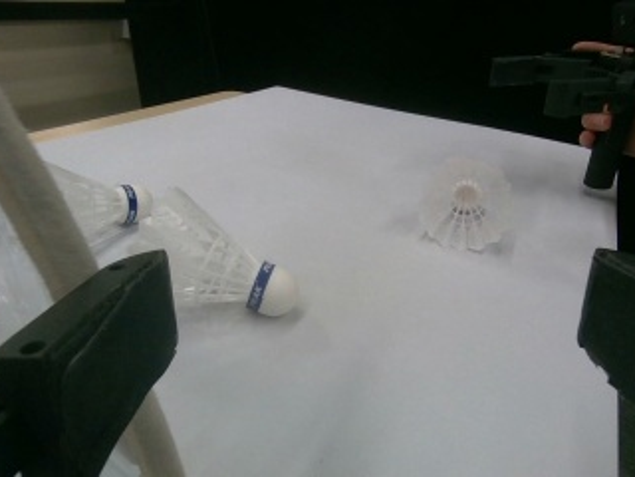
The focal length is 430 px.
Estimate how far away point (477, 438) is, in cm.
17.4
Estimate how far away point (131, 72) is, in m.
1.34
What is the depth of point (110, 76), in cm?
128.6
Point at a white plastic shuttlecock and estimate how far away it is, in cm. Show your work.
Location: (219, 275)
Endpoints: (188, 301), (233, 243)
Size in the image = sqrt((233 - 188)**2 + (301 - 243)**2) = 73 px
Actual size ~ 4.0 cm
Distance = focal length * actual size / size in the image = 430 * 4.0 / 73 = 23.6 cm
